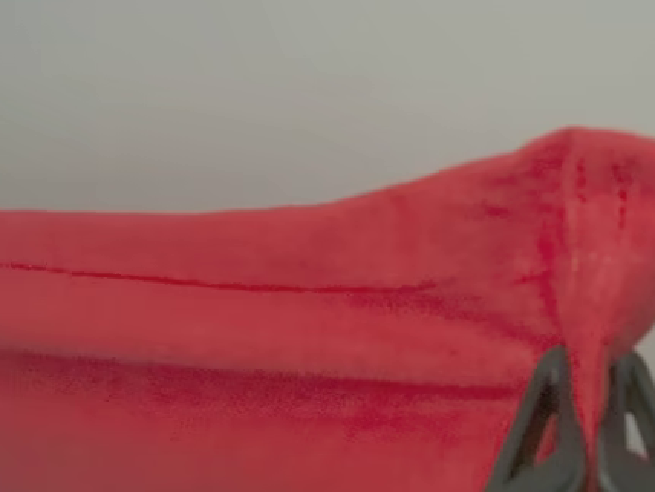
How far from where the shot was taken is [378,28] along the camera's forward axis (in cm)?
27.1

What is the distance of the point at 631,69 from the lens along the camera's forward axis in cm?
23.7

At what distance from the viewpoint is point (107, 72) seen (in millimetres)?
332

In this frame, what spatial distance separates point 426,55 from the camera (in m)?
0.268

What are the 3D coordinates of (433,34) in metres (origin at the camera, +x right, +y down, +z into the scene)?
(0.036, -0.071, 0.263)

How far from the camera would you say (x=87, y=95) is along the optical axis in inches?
13.46

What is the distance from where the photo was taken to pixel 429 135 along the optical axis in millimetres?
284

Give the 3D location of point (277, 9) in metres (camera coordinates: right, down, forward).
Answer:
(-0.015, -0.080, 0.284)

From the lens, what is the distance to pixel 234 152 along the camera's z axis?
1.072ft

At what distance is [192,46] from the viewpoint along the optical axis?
12.13 inches

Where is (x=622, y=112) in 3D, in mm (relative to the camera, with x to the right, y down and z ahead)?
(97, -47, 246)

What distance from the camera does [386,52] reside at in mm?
274
